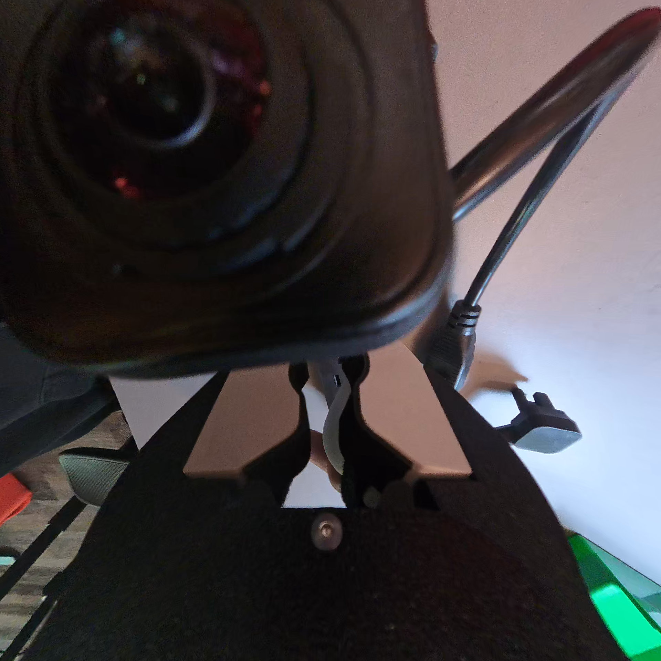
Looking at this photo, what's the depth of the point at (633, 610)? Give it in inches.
9.4 inches
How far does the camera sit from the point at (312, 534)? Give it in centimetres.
4.9 centimetres
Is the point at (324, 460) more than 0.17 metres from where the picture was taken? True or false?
false
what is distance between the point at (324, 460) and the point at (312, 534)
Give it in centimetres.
9.2 centimetres
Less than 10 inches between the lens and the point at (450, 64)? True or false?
true
